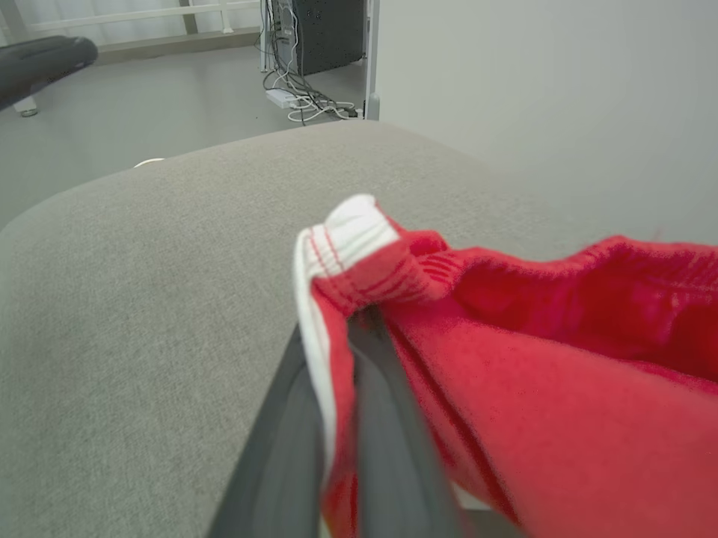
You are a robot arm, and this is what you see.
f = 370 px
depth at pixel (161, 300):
24 cm
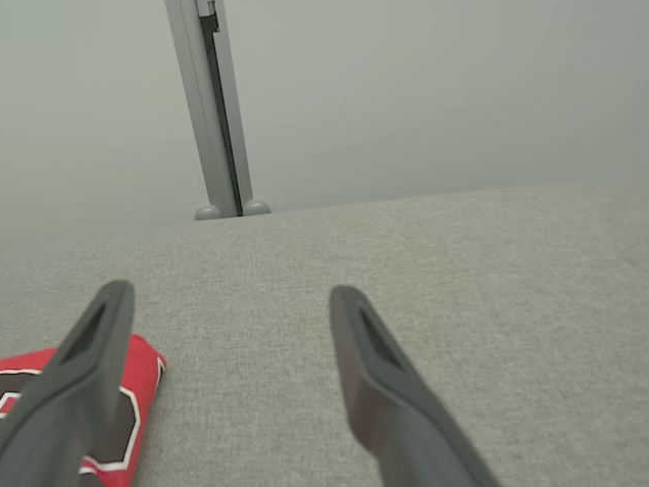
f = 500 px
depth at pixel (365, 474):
19 cm
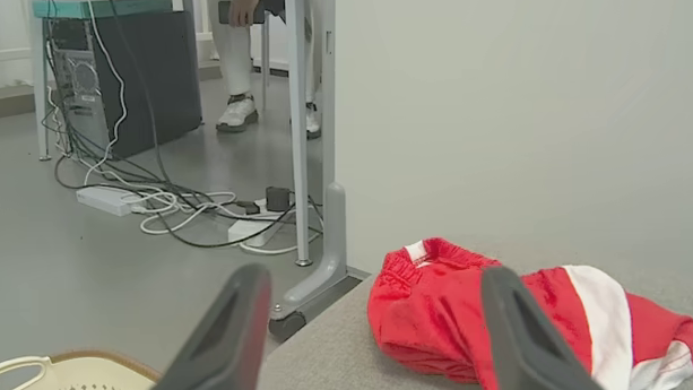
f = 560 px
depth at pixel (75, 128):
199 cm
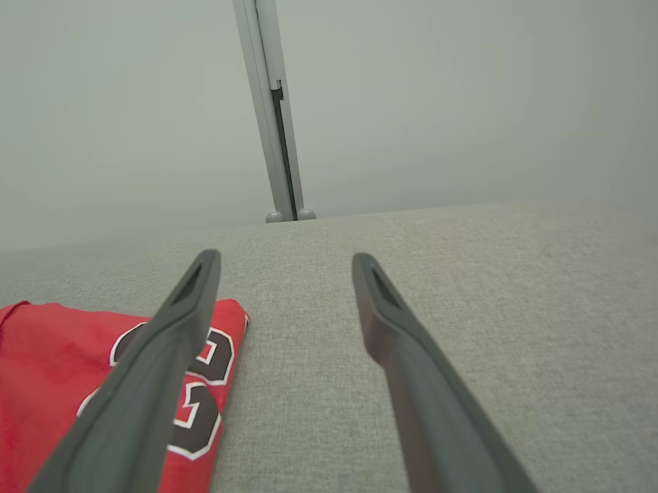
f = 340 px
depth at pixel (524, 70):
57 cm
